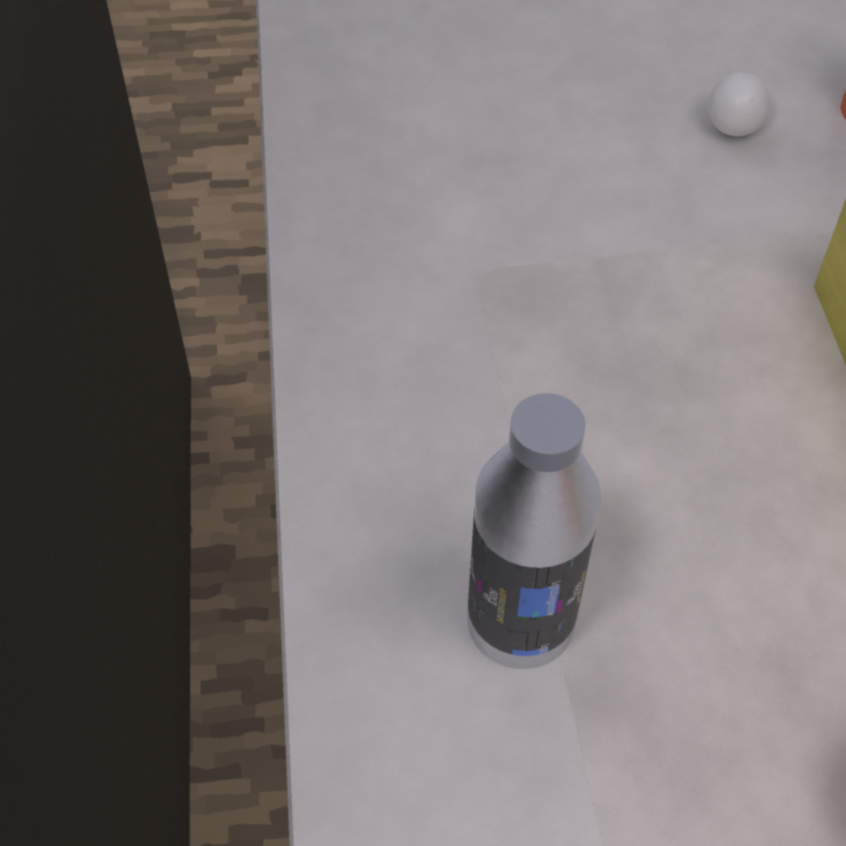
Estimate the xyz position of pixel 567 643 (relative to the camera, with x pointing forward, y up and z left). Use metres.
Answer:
(0.667, -0.109, -0.071)

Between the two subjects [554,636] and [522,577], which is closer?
[522,577]

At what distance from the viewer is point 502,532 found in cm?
57.1

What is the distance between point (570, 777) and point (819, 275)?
0.34 metres

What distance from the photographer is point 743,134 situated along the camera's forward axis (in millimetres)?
872

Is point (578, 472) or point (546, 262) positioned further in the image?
point (546, 262)

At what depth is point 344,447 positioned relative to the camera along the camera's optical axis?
0.74 metres

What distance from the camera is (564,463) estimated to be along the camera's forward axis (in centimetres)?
54.1

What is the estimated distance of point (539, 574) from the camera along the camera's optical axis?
0.59m

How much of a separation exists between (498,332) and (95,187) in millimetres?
409

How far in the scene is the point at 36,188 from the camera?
0.83 meters

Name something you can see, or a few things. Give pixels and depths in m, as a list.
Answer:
- bottle (532, 535): 0.566 m

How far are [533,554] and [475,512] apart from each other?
0.03 m

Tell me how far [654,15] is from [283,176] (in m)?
0.30

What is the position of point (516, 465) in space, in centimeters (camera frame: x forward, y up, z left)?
(55.4, -1.8, -3.8)

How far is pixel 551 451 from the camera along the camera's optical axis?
534 millimetres

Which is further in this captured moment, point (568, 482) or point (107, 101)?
point (107, 101)

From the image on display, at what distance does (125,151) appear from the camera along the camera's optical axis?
1216 mm
